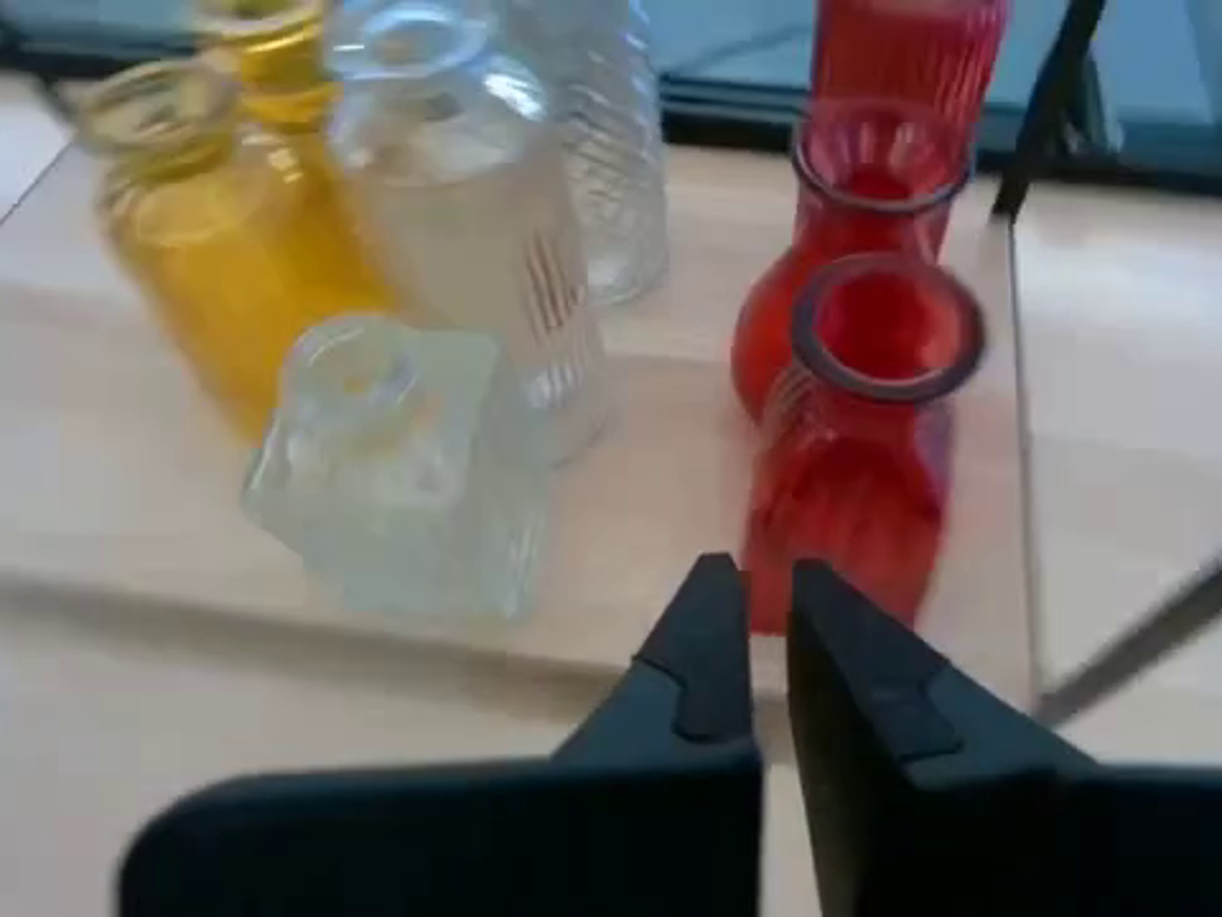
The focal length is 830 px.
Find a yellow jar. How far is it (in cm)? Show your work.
Pixel: (204, 215)
Edges: (142, 286), (290, 181)
Size in pixels = sqrt((290 - 142)**2 + (286 - 181)**2) = 181 px
Real size ~ 4.7 cm
Distance = focal length * real size / size in pixels = 830 * 4.7 / 181 = 21.6 cm
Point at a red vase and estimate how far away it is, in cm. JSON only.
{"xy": [917, 306], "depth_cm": 17.6}
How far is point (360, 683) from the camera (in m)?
0.282
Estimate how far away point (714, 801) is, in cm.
3.8
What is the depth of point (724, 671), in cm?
7.3
